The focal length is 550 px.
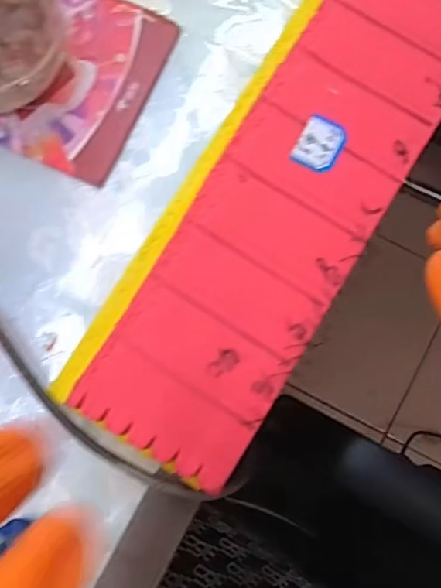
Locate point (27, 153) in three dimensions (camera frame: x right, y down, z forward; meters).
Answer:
(-0.094, -0.066, 0.280)

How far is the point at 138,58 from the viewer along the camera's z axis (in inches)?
11.54

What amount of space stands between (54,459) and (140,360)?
0.065 m

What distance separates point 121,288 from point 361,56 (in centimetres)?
14.9

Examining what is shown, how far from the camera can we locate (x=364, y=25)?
270mm

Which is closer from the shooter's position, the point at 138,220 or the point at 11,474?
the point at 11,474

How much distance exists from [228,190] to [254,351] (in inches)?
2.79

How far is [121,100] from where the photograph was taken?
0.287 m

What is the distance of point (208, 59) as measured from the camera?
293mm

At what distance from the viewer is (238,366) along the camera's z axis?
0.229 m

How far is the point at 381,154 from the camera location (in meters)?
0.251

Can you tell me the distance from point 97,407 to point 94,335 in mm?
34

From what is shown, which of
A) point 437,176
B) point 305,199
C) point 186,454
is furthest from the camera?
point 437,176

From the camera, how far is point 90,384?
0.228m

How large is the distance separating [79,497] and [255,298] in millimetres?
121

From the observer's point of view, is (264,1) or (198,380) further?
(264,1)

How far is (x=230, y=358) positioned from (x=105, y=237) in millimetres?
90

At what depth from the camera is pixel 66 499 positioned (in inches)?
9.48

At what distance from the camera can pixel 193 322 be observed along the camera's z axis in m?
0.233

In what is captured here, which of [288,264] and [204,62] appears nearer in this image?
[288,264]

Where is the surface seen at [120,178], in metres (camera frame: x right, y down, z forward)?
(-0.049, -0.054, 0.278)

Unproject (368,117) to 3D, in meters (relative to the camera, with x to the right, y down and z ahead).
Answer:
(0.065, -0.075, 0.256)

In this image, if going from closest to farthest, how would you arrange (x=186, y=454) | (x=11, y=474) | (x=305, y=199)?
(x=11, y=474) → (x=186, y=454) → (x=305, y=199)
